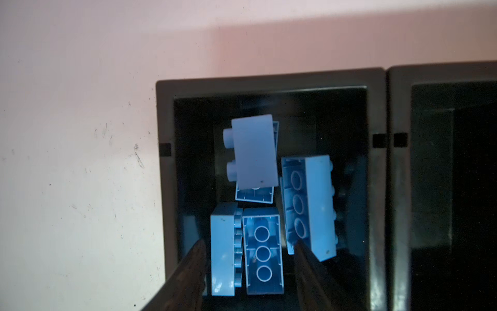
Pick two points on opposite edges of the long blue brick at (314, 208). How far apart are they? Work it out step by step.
True size ≈ 3.7 cm
Opposite edges: (283, 210), (333, 207)
Size in the image = √((333 − 283)² + (210 − 207)²) = 50 px
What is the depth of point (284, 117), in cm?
16.5
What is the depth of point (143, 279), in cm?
18.4
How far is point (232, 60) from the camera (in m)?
0.169
